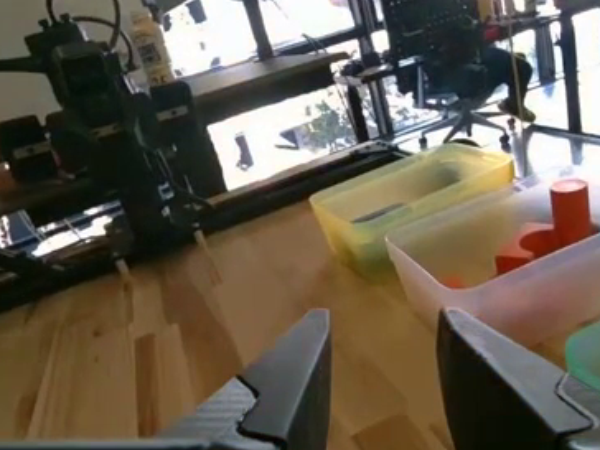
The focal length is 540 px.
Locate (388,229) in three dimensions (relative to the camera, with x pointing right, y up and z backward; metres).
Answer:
(0.080, -0.005, -0.477)

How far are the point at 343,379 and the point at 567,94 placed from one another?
3.274 meters

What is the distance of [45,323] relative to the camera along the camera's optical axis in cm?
63.2

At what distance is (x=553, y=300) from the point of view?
1.127ft

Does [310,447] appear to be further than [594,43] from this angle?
No

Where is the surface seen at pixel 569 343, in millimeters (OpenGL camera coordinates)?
(134, -59, -254)

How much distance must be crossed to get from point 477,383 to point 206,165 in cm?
108.1

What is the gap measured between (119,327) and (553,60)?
3.276 m

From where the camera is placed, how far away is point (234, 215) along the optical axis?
0.768 meters

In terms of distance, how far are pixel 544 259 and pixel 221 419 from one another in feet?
1.012

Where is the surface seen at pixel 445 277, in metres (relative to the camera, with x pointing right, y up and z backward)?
(0.129, -0.047, -0.461)

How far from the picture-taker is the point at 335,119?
2994mm

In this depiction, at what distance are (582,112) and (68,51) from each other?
3.917 m

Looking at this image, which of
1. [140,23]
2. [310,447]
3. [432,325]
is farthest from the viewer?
[140,23]

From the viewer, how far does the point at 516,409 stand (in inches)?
2.57

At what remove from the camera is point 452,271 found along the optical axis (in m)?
0.463

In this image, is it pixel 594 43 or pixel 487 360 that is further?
pixel 594 43

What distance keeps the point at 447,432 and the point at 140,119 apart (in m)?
0.423

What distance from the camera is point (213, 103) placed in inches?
43.41

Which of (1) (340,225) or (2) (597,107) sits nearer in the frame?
(1) (340,225)

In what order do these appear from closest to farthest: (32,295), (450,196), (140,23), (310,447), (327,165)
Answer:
(310,447) < (450,196) < (32,295) < (327,165) < (140,23)

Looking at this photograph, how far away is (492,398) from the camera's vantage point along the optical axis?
0.073m

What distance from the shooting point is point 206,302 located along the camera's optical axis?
0.567 metres
